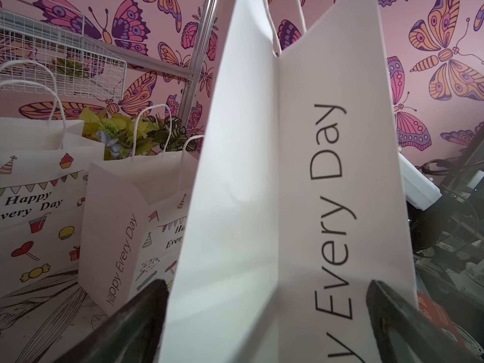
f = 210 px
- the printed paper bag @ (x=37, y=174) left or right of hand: left
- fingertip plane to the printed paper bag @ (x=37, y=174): 8.9 inches
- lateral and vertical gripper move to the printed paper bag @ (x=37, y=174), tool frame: left: 14.3 inches, down: 2.2 inches
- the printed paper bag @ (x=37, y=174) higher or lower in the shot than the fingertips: higher
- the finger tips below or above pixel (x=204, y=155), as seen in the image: below
